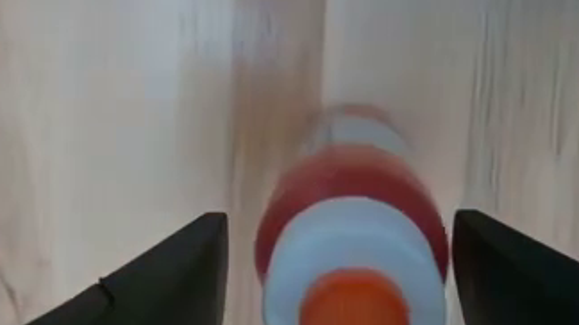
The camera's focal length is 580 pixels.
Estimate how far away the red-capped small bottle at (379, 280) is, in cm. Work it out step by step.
Physical span ≈ 2.7 cm
Opposite edges: (263, 280), (444, 280)
Span in pixels = 444 - 263 = 181 px
Distance = focal length × physical span / span in pixels = 580 × 2.7 / 181 = 8.7 cm
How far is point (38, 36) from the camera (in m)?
0.18
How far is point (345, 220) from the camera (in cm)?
8.7
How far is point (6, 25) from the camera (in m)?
0.18
